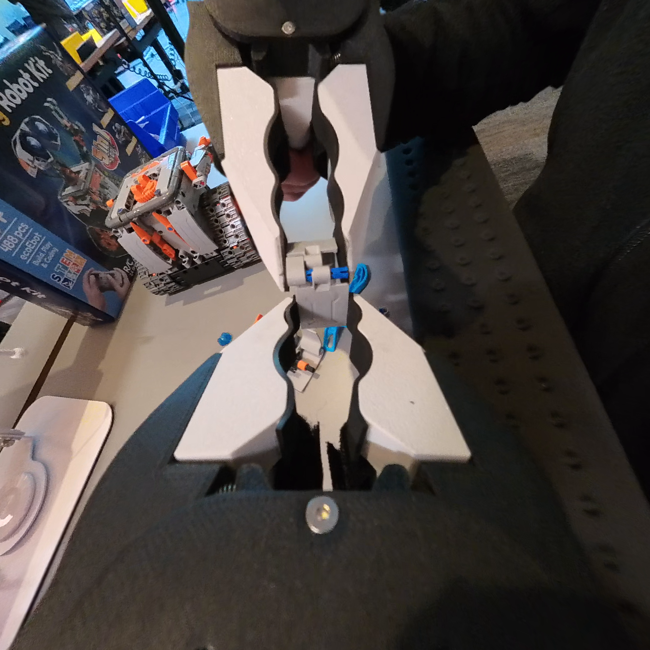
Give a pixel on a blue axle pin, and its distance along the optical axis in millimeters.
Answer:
[338,272], 123 millimeters

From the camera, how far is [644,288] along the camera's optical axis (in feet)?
0.42

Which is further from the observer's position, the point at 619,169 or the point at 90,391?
the point at 90,391

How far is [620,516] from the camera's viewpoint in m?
0.14

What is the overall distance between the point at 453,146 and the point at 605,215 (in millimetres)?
201

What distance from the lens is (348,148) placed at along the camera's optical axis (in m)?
0.13

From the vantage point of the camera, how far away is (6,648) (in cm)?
22.6

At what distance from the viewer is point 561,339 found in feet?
0.60

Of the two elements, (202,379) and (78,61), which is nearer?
(202,379)

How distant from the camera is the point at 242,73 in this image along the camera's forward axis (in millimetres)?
123

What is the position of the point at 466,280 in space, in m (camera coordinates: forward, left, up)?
(0.223, -0.116, 0.036)

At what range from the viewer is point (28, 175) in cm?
31.1

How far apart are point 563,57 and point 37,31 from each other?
23.39 inches

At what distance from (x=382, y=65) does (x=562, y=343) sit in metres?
0.20

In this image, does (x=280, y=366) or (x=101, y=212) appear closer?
(x=280, y=366)

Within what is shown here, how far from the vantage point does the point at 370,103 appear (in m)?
0.13

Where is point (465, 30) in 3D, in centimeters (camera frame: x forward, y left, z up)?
(22.7, -11.7, 24.4)

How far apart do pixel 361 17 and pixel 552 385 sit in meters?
0.23
